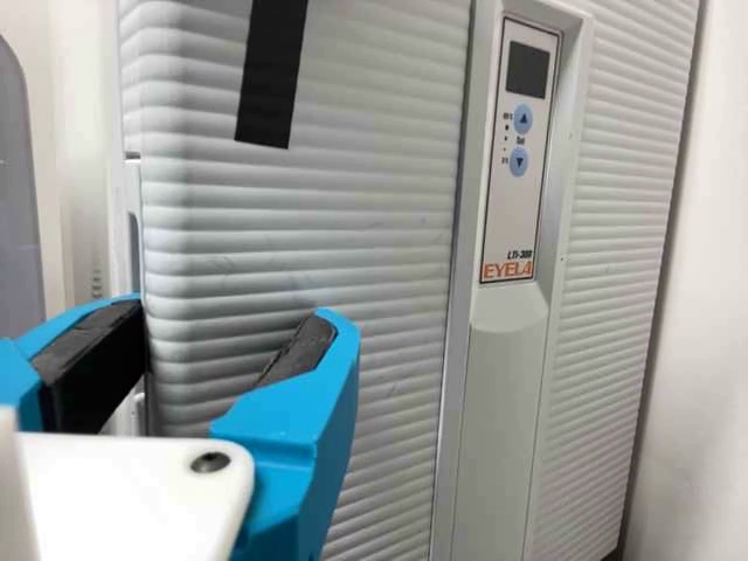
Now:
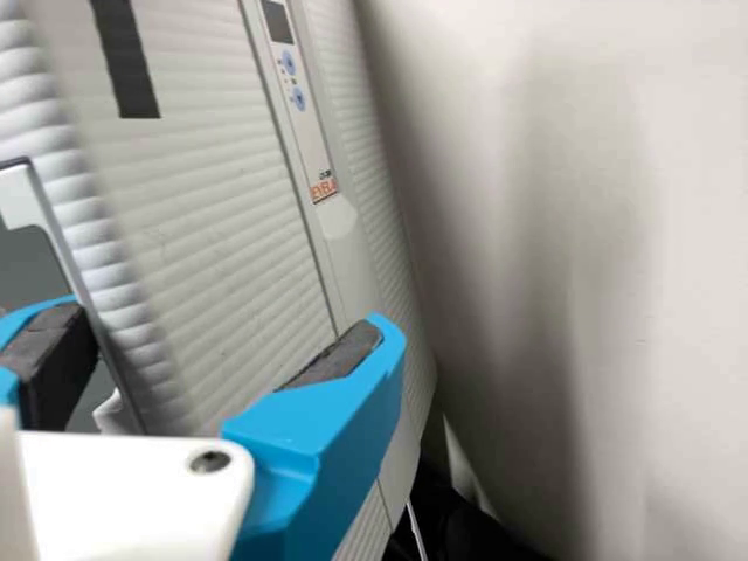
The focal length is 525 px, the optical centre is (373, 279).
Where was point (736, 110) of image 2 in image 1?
out of view
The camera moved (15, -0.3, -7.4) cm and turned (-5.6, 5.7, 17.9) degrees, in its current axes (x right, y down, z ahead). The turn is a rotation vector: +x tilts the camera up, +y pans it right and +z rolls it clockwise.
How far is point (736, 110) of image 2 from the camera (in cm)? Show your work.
Match in image 1: out of view, so can't triangulate
Depth by eye ≈ 22.3 cm
